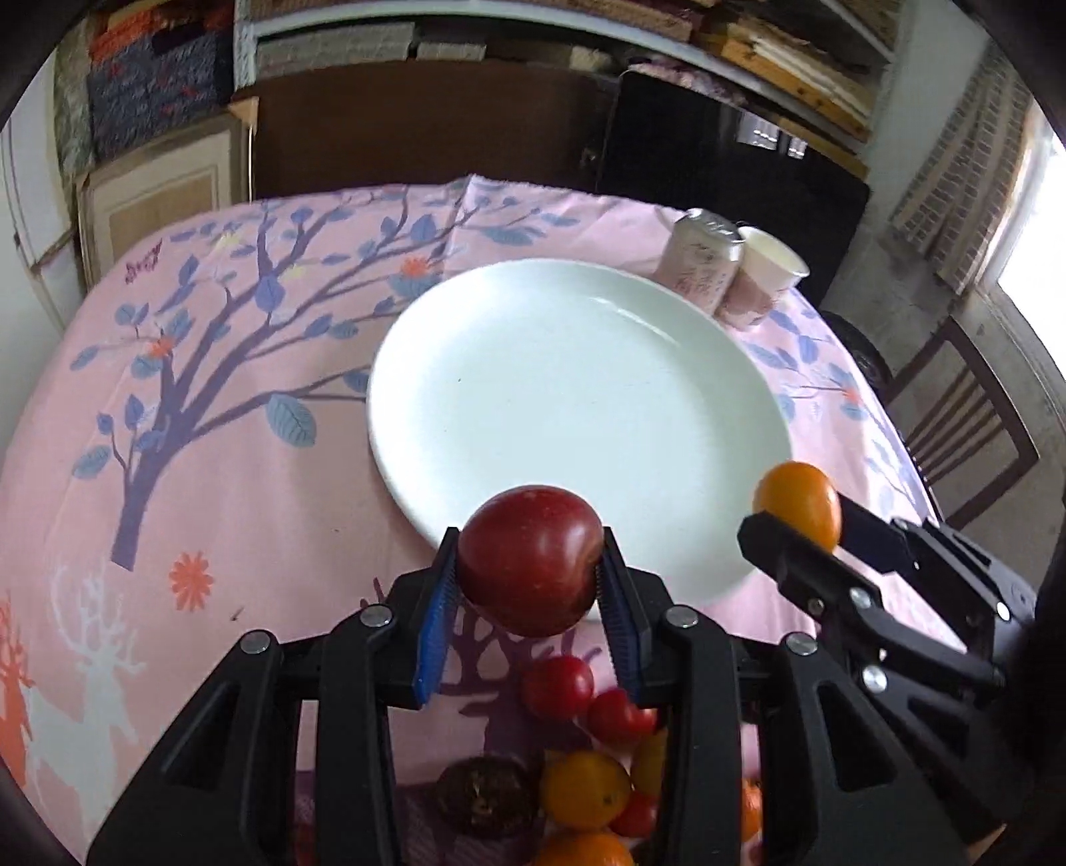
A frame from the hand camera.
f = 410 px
From the camera's view, a person staring at the dark red apple hears 'look at the orange seen at column 798, row 503'. Which way do they turn, left or right? -> right
Does hugging the left side of the frame give less or more clearance from the orange seen at column 798, row 503 than hugging the right side? -> more
